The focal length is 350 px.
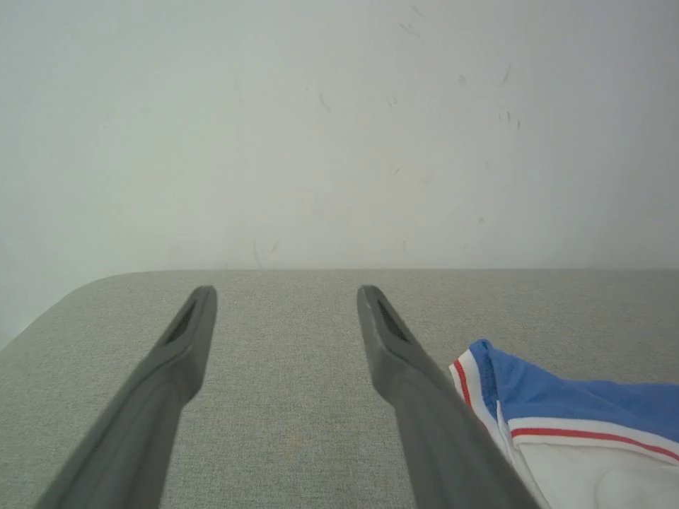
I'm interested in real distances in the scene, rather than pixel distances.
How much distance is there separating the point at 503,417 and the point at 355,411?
0.326 feet

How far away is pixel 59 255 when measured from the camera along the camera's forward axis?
60.2cm

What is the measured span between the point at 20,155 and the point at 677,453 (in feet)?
2.72

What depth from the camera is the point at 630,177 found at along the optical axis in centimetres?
61.0

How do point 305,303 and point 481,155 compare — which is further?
point 481,155

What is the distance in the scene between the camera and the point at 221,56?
466 millimetres

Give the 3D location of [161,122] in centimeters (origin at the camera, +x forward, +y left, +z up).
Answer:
(50.3, 27.1, 20.1)

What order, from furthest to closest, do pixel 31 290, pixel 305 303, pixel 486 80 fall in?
pixel 31 290, pixel 486 80, pixel 305 303

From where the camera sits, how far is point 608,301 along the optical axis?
0.41 metres

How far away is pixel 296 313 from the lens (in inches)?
15.34

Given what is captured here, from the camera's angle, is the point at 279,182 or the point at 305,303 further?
the point at 279,182

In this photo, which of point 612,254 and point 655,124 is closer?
point 655,124

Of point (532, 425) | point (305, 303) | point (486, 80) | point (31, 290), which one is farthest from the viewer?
point (31, 290)

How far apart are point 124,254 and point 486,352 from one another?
2.024 ft

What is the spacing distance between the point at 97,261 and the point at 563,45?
0.83m

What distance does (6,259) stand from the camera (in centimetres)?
59.2

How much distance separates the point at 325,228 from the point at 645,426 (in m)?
0.46

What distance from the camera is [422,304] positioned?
1.351 feet

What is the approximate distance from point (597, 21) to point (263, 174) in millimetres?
511

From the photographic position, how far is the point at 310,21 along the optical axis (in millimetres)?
454

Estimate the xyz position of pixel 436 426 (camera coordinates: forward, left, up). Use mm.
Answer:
(64, -16, -30)

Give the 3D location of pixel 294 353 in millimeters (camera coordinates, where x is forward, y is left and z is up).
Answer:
(327, 43, -92)

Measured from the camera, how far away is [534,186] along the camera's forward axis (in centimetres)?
60.1
